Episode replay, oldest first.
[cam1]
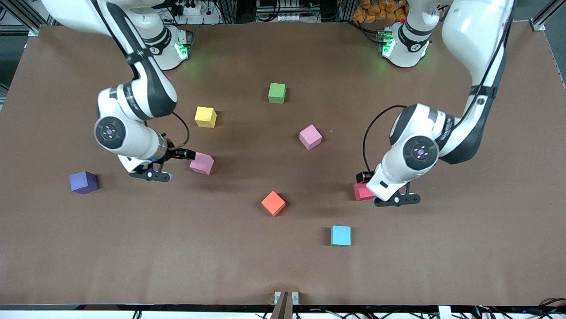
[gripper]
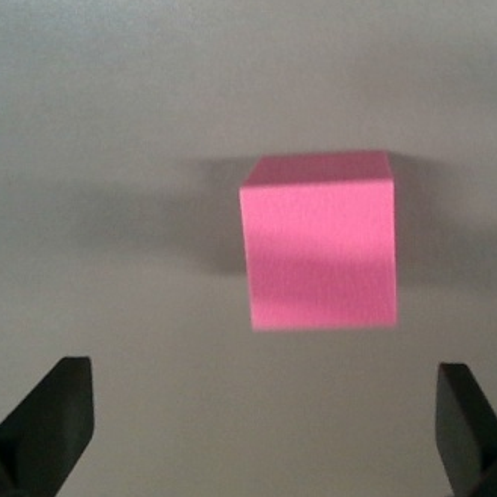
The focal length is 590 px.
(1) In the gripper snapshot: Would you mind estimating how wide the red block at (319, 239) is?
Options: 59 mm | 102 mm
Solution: 59 mm
